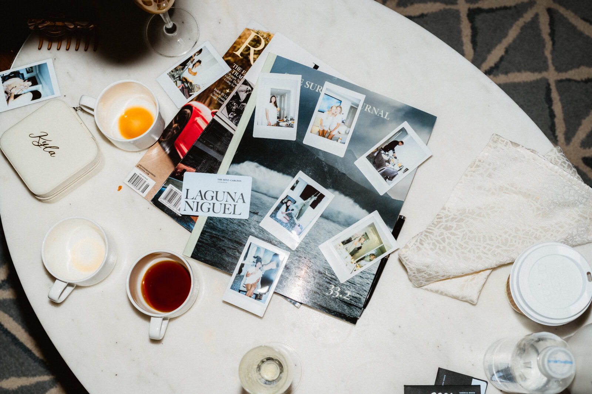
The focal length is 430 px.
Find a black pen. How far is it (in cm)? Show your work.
Position in the image: (382, 262)
Edges: (359, 318), (402, 216)
Span in the image = sqrt((402 - 359)**2 + (318 - 216)**2) = 111 px
Real span ~ 13.9 cm
Depth = focal length * real span / span in the image = 430 * 13.9 / 111 = 53.8 cm
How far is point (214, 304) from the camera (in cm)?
53.7
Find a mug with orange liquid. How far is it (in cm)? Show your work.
Position in the image: (127, 115)
Edges: (83, 95), (160, 135)
Span in the image = sqrt((160 - 83)**2 + (135 - 95)**2) = 87 px
Real span ~ 11.2 cm
Depth = focal length * real span / span in the image = 430 * 11.2 / 87 = 55.4 cm
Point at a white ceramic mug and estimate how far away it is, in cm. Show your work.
Position in the image: (143, 304)
Edges: (154, 251), (161, 338)
Span in the image = sqrt((161 - 154)**2 + (338 - 251)**2) = 87 px
Real span ~ 10.4 cm
Depth = focal length * real span / span in the image = 430 * 10.4 / 87 = 51.4 cm
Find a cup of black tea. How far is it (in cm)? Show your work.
Position in the image: (161, 289)
Edges: (160, 338), (162, 250)
Span in the image = sqrt((162 - 160)**2 + (338 - 250)**2) = 88 px
Real span ~ 10.9 cm
Depth = focal length * real span / span in the image = 430 * 10.9 / 88 = 53.3 cm
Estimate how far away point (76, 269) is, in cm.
53.8
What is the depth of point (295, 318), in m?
0.533
